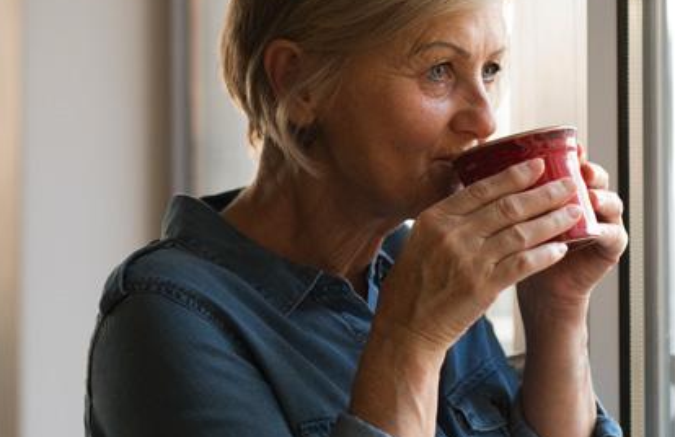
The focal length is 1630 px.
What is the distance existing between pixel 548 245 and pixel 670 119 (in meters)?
0.46

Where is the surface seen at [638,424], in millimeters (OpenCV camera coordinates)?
(272, 188, 1501)

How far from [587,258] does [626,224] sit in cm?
35

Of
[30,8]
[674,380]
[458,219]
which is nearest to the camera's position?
[458,219]

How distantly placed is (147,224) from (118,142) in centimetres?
16

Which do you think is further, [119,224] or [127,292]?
[119,224]

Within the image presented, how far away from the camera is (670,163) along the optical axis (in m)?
1.48

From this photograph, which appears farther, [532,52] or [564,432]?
[532,52]

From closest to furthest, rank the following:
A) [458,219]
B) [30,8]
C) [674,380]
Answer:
[458,219] < [674,380] < [30,8]

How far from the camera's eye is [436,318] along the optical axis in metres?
1.04

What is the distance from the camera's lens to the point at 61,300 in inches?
115

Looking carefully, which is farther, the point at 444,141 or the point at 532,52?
the point at 532,52

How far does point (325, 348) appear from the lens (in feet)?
3.77

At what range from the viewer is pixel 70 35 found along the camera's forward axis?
2925 mm

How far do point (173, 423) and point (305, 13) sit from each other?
301 mm

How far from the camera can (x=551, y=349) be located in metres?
1.21

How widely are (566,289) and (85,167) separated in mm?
1853

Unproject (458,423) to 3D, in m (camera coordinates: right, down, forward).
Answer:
(0.09, 0.15, 1.20)

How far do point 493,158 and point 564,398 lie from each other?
234 millimetres

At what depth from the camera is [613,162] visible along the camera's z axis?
1.52 metres

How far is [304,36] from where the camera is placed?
1142 mm

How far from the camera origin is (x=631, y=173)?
1503 mm

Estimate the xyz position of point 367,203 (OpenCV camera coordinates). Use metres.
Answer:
(0.02, -0.01, 1.18)
